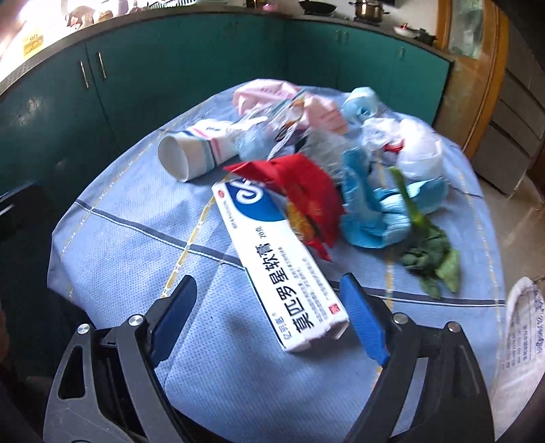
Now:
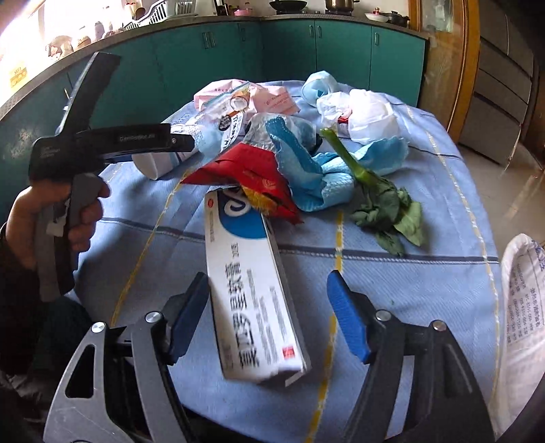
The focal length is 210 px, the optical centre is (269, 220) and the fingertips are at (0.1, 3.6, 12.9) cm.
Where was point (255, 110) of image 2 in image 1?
[307, 122]
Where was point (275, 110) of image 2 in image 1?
[328, 127]
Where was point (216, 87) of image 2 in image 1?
[261, 86]
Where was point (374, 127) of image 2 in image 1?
[423, 164]
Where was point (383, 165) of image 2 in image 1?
[426, 204]
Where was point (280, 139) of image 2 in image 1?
[356, 174]
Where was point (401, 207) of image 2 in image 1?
[444, 253]
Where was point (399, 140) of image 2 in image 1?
[443, 181]
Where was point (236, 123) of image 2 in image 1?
[289, 134]
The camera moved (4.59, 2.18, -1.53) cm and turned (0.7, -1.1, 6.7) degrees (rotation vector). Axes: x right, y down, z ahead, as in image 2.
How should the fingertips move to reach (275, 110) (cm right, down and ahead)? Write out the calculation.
Same point in image 1: (328, 127)
Lens distortion: too large to triangulate
Depth ≈ 20.8 cm
Right of the camera ≈ 0.6 cm
Down from the camera ≈ -12.0 cm
From the fingertips = (right, down, depth) - fingertips = (0.6, -12.0, 20.8) - (0.1, 3.6, 12.9) = (0.5, -15.6, 7.9) cm
Between the fingers? no
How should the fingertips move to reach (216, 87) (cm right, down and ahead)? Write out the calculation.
Same point in image 1: (261, 86)
Lens distortion: too large to triangulate
Depth ≈ 22.1 cm
Right of the camera ≈ -6.8 cm
Down from the camera ≈ -17.0 cm
From the fingertips = (right, down, depth) - fingertips = (-6.8, -17.0, 22.1) - (0.1, 3.6, 12.9) = (-6.9, -20.6, 9.2) cm
Between the fingers? no
